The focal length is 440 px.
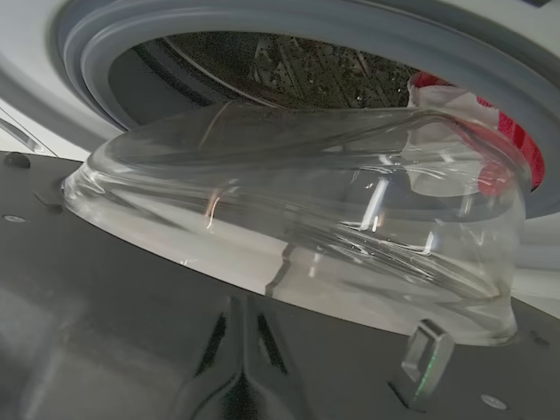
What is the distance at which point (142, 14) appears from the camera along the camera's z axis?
169 millimetres

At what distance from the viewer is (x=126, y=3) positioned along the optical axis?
0.17 metres

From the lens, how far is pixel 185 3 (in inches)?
6.19

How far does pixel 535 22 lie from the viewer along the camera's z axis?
0.12 meters

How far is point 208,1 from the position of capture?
15.3 cm

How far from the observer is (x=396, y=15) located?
13.6 cm
